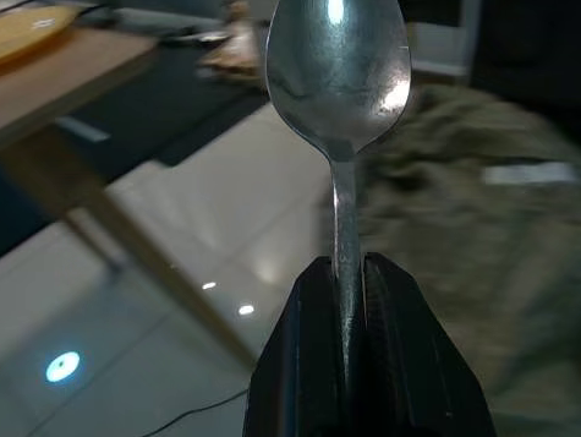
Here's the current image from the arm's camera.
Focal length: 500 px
(1) Using depth, how far is point (273, 75) from the spoon bowl located at (339, 42) in cm?
Solution: 2.0 cm
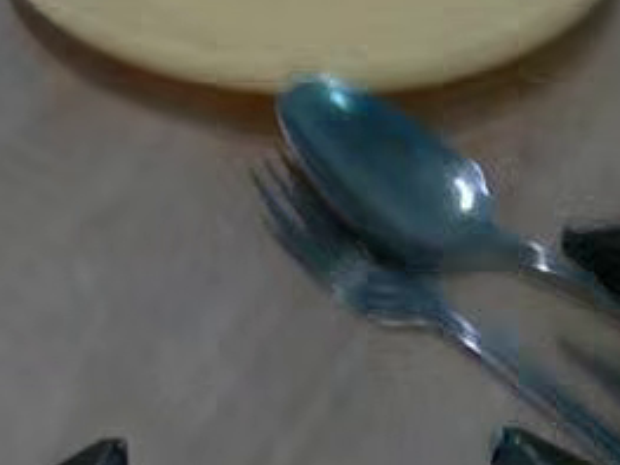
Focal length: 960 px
(2) Using depth, how far is point (529, 204) from the spoon located at (392, 180)?
(1) 3.8 cm
(2) 2.4 cm
Solution: 1
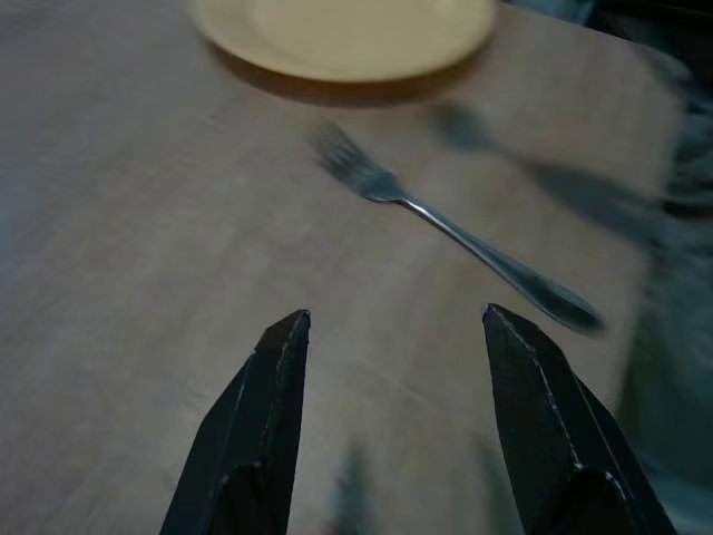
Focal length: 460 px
(3) Using depth, how far is the fork located at (456, 237) from point (469, 308)?
(1) 3.8 cm
(2) 5.8 cm
Solution: 1
